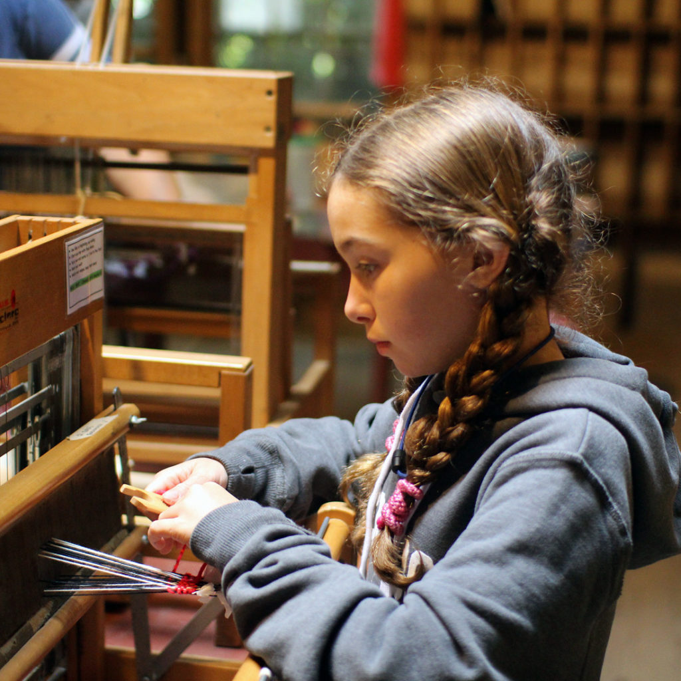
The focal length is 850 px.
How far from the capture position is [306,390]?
165cm

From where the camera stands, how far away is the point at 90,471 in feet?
3.03

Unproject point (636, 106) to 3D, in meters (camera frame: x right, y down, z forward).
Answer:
(1.83, -1.45, 5.26)

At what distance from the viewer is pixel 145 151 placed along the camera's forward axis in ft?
5.97

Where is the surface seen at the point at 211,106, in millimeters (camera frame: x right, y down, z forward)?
(-201, -363, 1317)

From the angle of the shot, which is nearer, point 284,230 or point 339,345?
point 284,230

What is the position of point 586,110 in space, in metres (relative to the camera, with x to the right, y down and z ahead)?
(1.54, -1.44, 5.29)

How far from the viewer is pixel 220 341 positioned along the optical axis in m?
4.03

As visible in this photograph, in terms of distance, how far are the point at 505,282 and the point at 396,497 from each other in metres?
0.24

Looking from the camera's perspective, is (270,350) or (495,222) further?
(270,350)

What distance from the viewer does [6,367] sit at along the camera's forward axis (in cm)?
81

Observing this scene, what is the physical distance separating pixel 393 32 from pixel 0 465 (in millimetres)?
2847

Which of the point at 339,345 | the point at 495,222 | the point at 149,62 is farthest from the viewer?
the point at 149,62

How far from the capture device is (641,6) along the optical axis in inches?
201

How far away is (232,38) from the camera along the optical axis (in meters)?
5.62

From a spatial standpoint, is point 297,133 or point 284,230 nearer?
point 284,230

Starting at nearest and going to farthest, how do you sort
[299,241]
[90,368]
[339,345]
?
[90,368] → [299,241] → [339,345]

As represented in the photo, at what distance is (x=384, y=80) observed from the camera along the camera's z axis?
335cm

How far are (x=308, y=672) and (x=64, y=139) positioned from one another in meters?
1.03

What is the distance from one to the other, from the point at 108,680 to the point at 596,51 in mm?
4930

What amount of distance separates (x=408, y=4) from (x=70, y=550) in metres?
5.05

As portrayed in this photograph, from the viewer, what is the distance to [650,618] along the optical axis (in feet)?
6.61

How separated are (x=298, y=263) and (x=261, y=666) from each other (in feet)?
4.12
